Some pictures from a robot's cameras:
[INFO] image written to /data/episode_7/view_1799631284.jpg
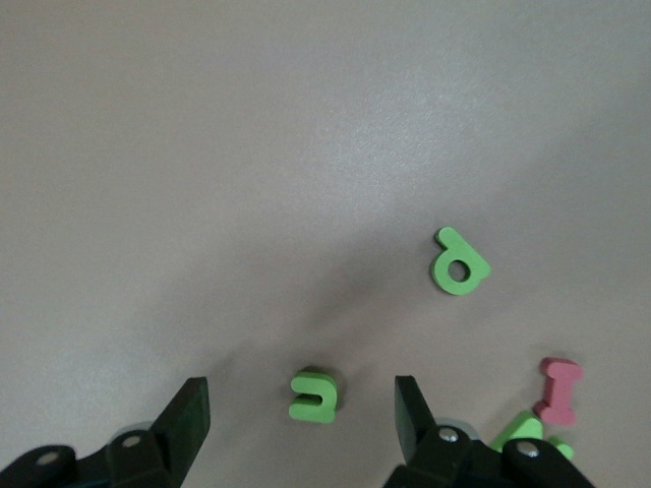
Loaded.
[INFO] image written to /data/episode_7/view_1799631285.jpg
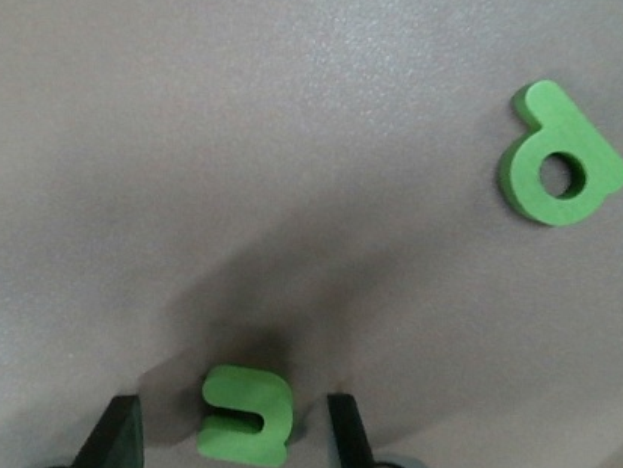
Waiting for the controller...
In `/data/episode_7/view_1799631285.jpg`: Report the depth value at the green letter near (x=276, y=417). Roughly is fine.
0.15 meters, roughly.
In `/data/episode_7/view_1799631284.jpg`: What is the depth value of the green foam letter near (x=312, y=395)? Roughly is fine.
The green foam letter near (x=312, y=395) sits about 0.21 meters away.
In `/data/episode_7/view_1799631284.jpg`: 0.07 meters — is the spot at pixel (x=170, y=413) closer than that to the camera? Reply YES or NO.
NO
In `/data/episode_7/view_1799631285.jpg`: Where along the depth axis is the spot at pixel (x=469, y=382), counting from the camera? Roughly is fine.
It's 0.16 meters away.
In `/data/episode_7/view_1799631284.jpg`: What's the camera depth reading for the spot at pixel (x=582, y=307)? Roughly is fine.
0.20 meters from the camera.
